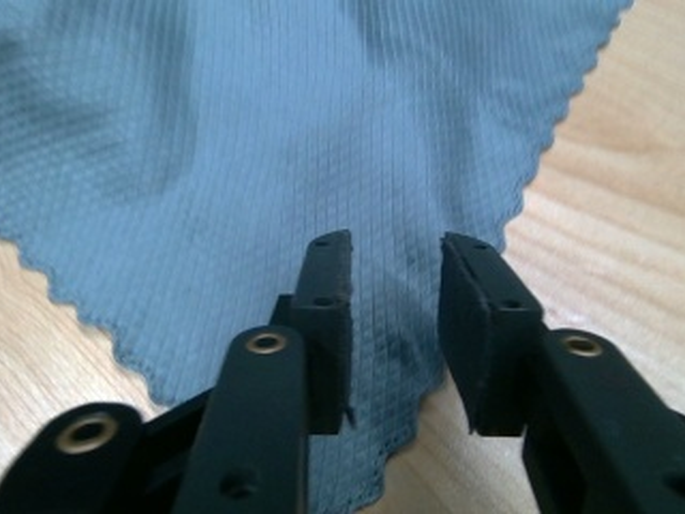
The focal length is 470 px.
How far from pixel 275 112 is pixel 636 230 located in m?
0.105

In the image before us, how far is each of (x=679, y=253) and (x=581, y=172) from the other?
0.111ft

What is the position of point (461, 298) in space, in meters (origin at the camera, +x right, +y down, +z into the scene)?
(0.021, 0.008, 0.083)

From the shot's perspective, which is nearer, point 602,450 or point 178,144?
point 602,450

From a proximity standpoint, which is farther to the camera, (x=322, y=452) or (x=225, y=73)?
(x=225, y=73)

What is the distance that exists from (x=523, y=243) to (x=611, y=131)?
2.05 inches

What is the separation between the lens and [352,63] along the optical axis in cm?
14.8

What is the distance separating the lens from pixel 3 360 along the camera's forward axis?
0.112m

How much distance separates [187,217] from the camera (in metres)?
0.111

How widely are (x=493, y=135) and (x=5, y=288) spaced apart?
140mm

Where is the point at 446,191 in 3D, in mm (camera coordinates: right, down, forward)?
(29, -18, 128)

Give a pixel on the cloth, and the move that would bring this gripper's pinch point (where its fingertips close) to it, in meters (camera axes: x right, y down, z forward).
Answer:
(260, 118), offset (-0.036, -0.045, 0.018)

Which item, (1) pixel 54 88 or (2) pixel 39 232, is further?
(1) pixel 54 88

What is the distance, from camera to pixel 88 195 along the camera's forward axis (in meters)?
0.116

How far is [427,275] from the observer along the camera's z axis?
10.1 cm

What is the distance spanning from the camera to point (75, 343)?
0.113m

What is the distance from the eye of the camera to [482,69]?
150 millimetres

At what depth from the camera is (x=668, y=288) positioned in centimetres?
11.6
